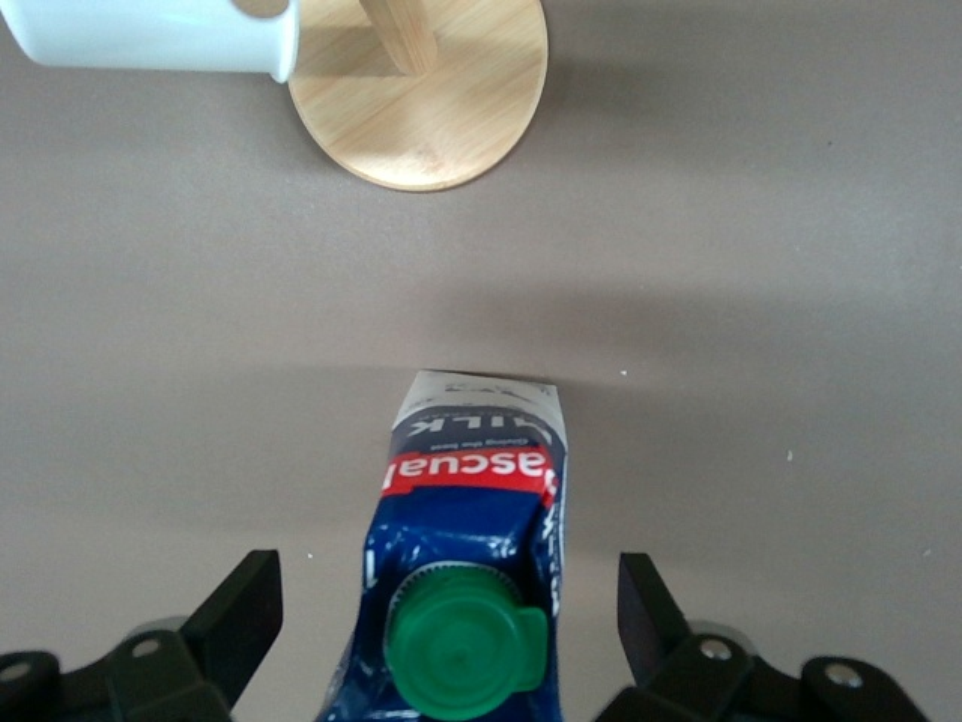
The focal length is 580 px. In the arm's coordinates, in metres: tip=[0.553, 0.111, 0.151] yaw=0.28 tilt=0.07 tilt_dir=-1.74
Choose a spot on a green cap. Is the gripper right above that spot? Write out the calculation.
Green cap: at (459, 652)
Where the gripper would land: (449, 587)
Offset right in the picture: about 0.007 m
Offset up in the picture: about 0.009 m, after correcting for the viewing angle (in raw pixels, the point is below the landing spot)
Picture right, in the arm's axes = (cos(yaw), sin(yaw)) = (cos(0.28), sin(0.28)) = (0.961, 0.276)
Picture up, in the arm's axes = (-sin(yaw), cos(yaw)) = (-0.276, 0.961)
Move = offset right * picture right + offset up * picture up = 0.007 * (0.961, 0.276) + 0.009 * (-0.276, 0.961) = (0.004, 0.011) m
Goal = tip + move = (0.553, 0.111) + (0.004, 0.011) = (0.557, 0.122) m
Distance to move = sqrt(0.004^2 + 0.011^2) = 0.012 m
Lined up (within 0.02 m)? 0.012 < 0.02, so yes
